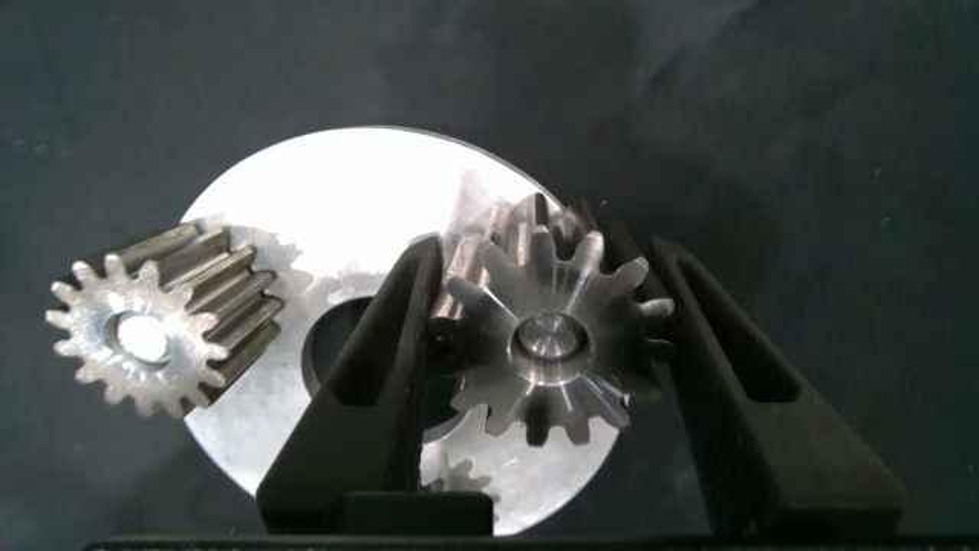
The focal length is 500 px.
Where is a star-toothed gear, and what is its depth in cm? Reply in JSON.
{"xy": [169, 316], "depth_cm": 11.1}
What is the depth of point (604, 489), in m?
0.159
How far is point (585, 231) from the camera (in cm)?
9.7
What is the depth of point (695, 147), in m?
0.119
